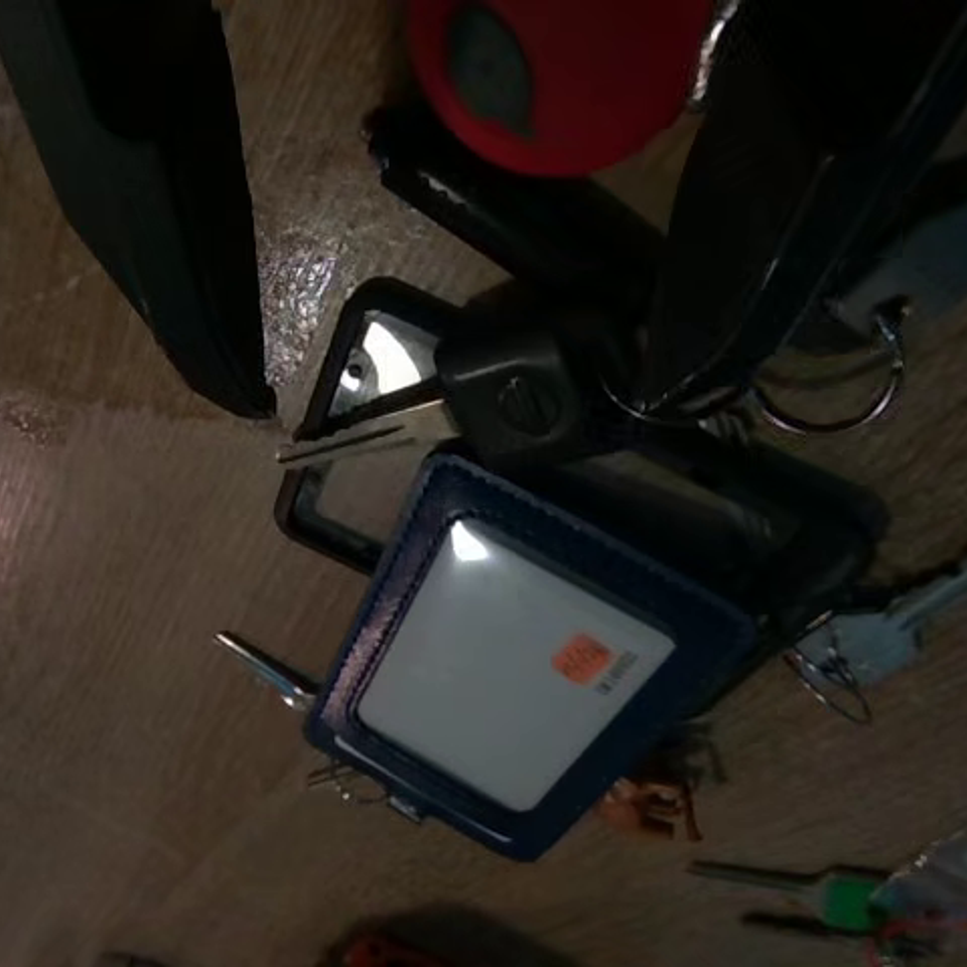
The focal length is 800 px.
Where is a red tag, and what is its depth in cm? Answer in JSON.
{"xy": [557, 53], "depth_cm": 10.2}
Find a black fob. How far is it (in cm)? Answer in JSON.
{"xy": [518, 393], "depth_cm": 13.5}
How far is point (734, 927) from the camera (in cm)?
24.3
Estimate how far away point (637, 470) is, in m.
0.152
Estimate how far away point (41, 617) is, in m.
0.243
